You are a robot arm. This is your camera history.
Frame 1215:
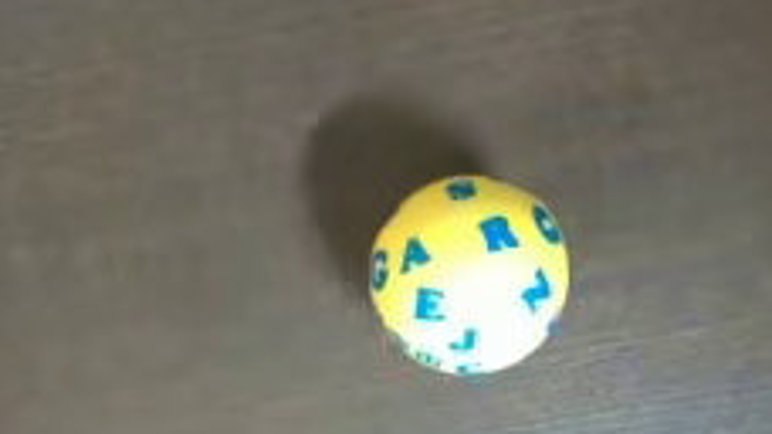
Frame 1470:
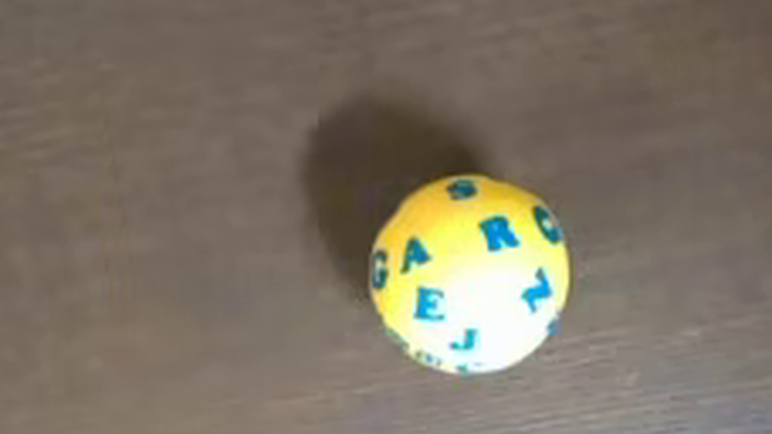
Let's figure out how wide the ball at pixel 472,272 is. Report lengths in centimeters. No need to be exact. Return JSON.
{"value_cm": 6}
